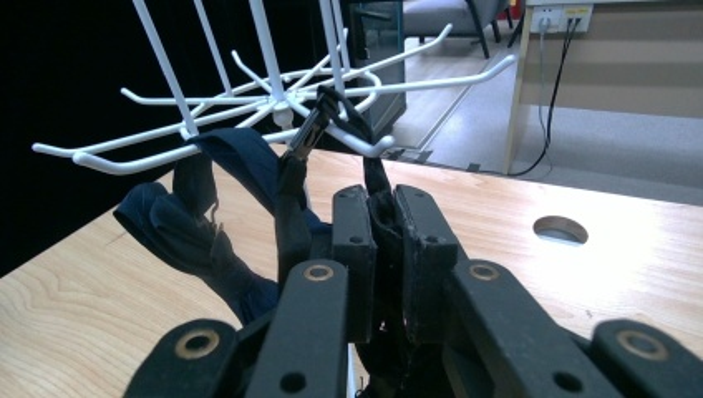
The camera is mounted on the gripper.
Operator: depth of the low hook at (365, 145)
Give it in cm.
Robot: Around 11.6 cm
